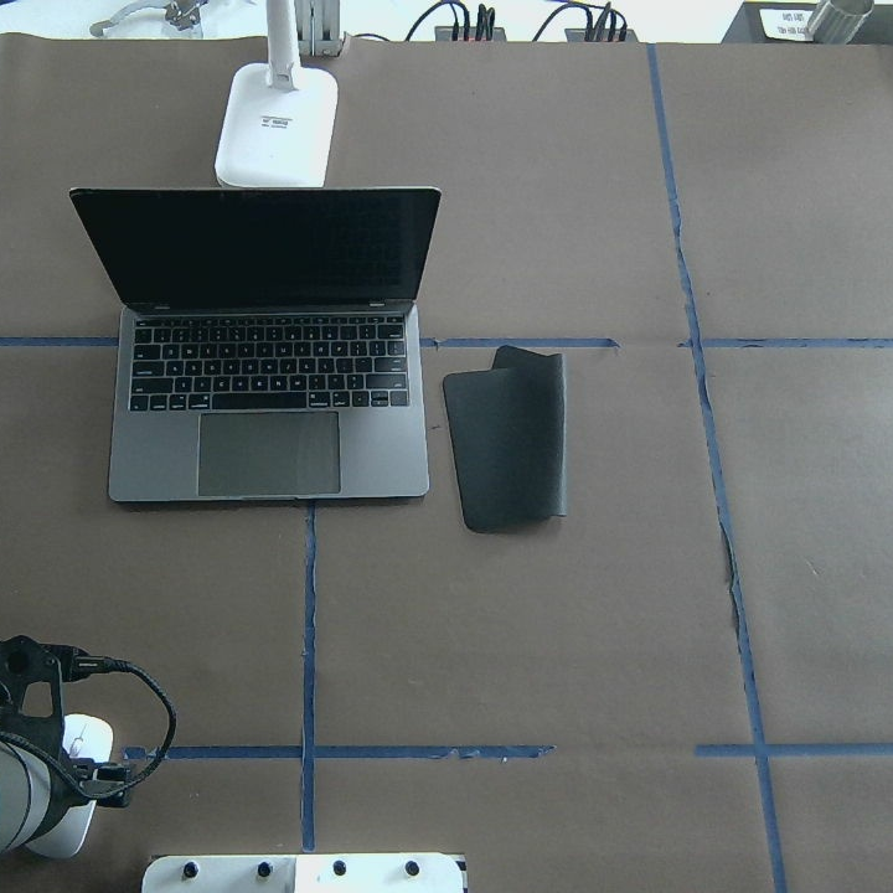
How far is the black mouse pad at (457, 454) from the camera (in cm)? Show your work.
True size ≈ 16.3 cm
Edges: (443, 378), (471, 531)
Size in pixels = √((471 - 443)² + (531 - 378)²) = 156 px
Focal length ≈ 870 px
Distance from the camera = focal length × true size / size in pixels = 870 × 16.3 / 156 = 90.9 cm
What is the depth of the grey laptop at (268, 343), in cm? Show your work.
True size ≈ 31.0 cm
Edges: (117, 343), (419, 343)
Size in pixels = 419 - 117 = 302 px
Distance from the camera = focal length × true size / size in pixels = 870 × 31.0 / 302 = 89.3 cm
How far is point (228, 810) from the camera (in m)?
0.738
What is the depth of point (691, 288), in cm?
92.6
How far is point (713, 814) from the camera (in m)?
0.739
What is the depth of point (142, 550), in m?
0.820
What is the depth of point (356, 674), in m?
0.783
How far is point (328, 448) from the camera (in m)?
0.851
